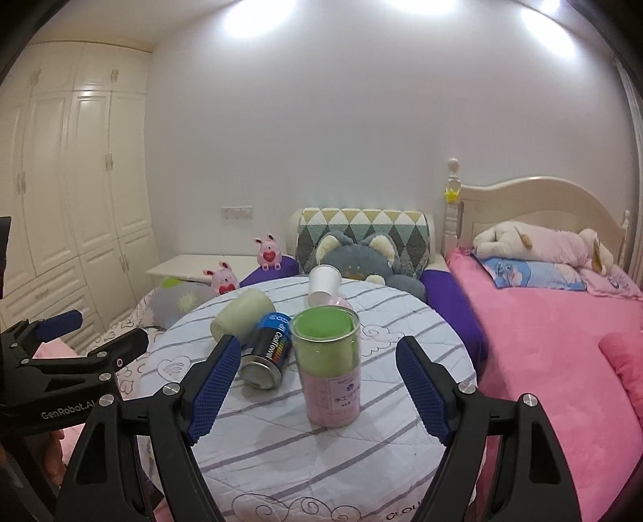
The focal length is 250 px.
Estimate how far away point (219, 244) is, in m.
1.680
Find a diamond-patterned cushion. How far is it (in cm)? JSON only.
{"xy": [407, 227], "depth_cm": 113.1}
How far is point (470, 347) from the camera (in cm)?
58.5
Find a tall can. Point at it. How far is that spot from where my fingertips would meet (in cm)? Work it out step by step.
Where the fingertips would meet: pixel (318, 343), depth ≈ 12.9 cm
Tall can: pixel (322, 386), depth ≈ 22.2 cm
Ahead = object depth − fingertip depth = 22.2 − 12.9 = 9.3 cm
Right of the fingertips ≈ 0.4 cm
Down from the fingertips ≈ 7.1 cm
Total distance = √(ahead² + right² + down²) = √(9.3² + 0.4² + 7.1²) = 11.7 cm
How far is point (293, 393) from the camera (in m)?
0.301
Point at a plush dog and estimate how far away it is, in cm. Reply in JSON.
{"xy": [371, 259], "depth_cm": 104.1}
